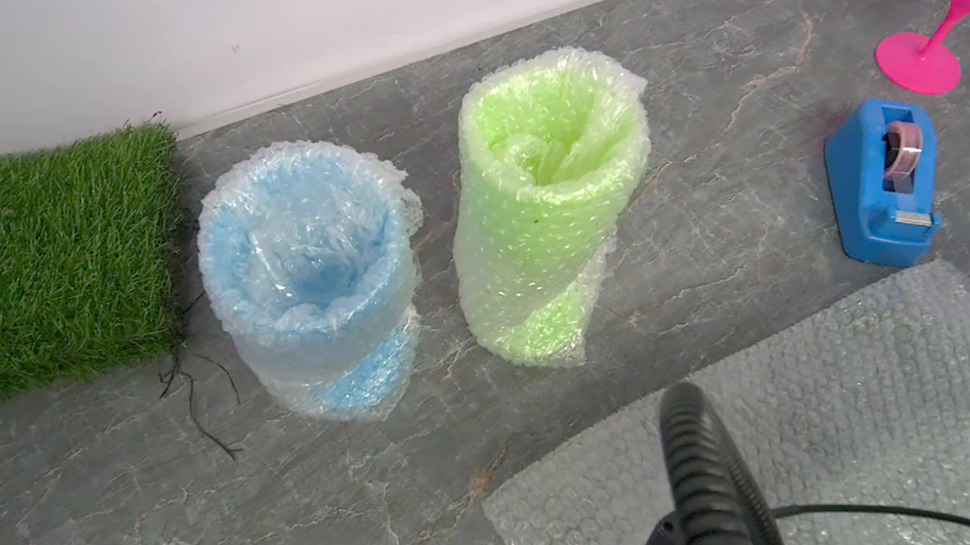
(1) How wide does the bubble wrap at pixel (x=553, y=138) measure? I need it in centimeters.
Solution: It measures about 8cm.
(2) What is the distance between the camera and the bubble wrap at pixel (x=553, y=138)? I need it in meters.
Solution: About 0.30m.
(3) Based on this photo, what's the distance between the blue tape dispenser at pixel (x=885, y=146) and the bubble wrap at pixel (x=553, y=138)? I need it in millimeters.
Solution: I get 298mm.
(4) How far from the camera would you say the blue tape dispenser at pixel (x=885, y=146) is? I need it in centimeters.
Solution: 43cm, roughly.
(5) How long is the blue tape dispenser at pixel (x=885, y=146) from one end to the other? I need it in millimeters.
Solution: 122mm end to end.
